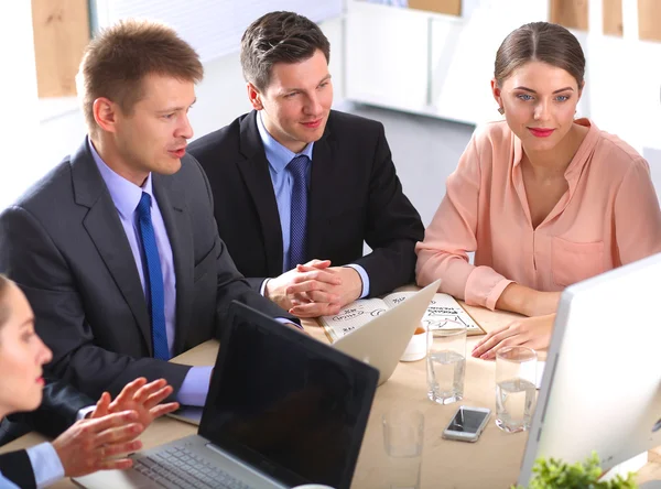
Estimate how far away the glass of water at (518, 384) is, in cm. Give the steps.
Endpoints: (517, 346), (514, 432)
Physical span: about 16.6 cm
Span in the image = sqrt((517 - 514)^2 + (432 - 346)^2) = 86 px
Focal length: about 1040 px
Distance from the camera = focal length * physical span / span in the image = 1040 * 16.6 / 86 = 200.7 cm
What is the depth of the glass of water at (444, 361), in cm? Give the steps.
Endpoints: (446, 328), (445, 404)
Physical span: about 15.3 cm
Span in the image = sqrt((446 - 445)^2 + (404 - 328)^2) = 76 px
Distance from the camera = focal length * physical span / span in the image = 1040 * 15.3 / 76 = 209.4 cm
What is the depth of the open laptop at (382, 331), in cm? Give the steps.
Endpoints: (332, 346), (440, 281)
Physical span: about 23.6 cm
Span in the image = sqrt((440 - 332)^2 + (346 - 281)^2) = 126 px
Distance from the camera = focal length * physical span / span in the image = 1040 * 23.6 / 126 = 194.8 cm
